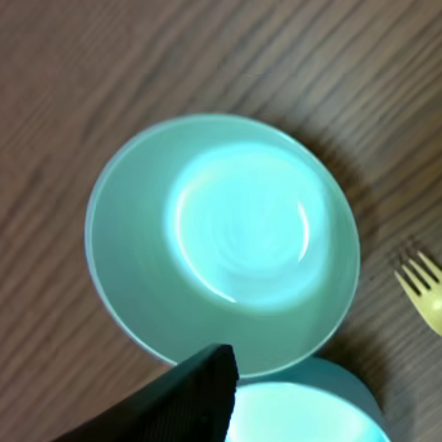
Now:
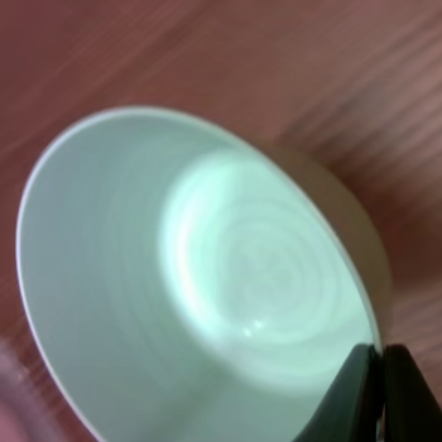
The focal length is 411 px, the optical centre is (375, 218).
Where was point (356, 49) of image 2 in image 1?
[148, 10]
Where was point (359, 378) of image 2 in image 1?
on the gripper
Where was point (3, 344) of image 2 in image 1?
out of view
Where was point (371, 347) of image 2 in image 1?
on the gripper
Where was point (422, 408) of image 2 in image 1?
on the gripper
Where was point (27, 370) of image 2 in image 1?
out of view
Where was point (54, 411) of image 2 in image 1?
out of view
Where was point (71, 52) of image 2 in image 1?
out of view
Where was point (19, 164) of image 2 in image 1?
out of view
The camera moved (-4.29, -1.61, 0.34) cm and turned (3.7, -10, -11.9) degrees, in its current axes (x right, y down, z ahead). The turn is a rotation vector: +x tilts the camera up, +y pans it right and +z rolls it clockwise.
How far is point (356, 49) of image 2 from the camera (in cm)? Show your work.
In image 1: (148, 10)
Lens distortion: small
With the camera's turn undone = (148, 10) rotated by (-3.7, 10, 11.9) degrees = (278, 24)
Parallax in x = 278 - 356 = -78 px
Pixels from centre = 278 - 375 = -97 px
Depth = (focal length * move right - pixels from centre * move ahead) / parallax = (411 * (-4.29) - (-97) * 0.34) / (-78) = (-1763.19 - (-32.98)) / (-78) = -1730.21 / (-78) = 22.2 cm
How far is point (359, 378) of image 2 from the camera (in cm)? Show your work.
In image 1: it moves with the camera, so can't triangulate
Depth: about 7.5 cm
